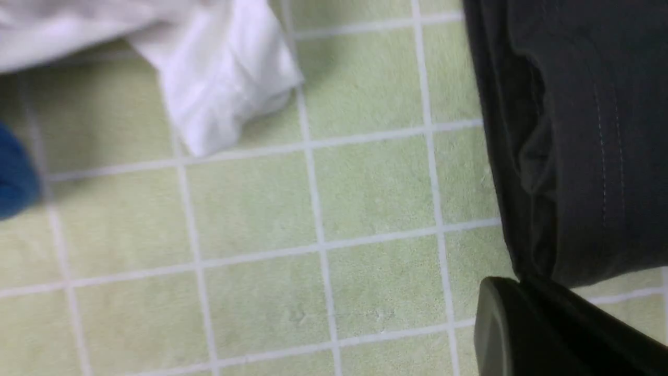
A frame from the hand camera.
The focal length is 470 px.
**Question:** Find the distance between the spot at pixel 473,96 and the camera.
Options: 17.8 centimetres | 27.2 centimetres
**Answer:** 17.8 centimetres

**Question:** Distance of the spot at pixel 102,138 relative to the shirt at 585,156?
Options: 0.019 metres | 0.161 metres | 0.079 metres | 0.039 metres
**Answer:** 0.161 metres

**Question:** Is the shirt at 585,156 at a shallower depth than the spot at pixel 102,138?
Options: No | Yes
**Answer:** Yes

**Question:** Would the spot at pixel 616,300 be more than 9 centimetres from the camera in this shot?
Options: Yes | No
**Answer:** Yes

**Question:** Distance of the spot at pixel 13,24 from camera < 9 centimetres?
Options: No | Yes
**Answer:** No

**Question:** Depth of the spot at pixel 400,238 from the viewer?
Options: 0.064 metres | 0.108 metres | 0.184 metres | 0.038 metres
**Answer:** 0.184 metres

